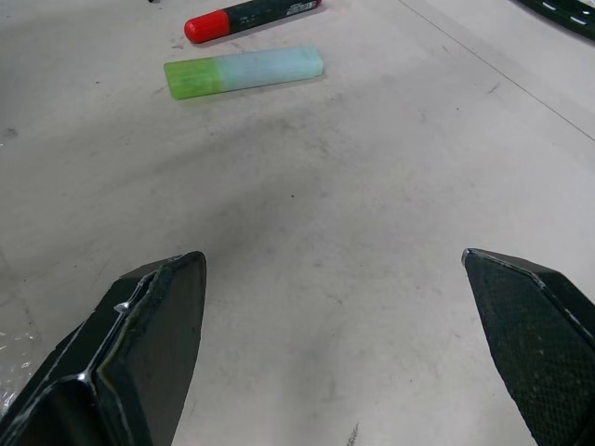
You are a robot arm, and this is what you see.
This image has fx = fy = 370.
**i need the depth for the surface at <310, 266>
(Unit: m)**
Somewhere near 0.191m.

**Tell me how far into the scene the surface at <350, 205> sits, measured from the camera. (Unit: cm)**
The surface at <350, 205> sits about 21.3cm away.

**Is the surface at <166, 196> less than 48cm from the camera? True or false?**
true

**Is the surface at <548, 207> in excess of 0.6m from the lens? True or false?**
false

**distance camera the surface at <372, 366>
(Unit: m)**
Depth: 0.167m.

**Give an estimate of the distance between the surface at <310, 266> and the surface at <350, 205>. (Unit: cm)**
4.6cm or so.

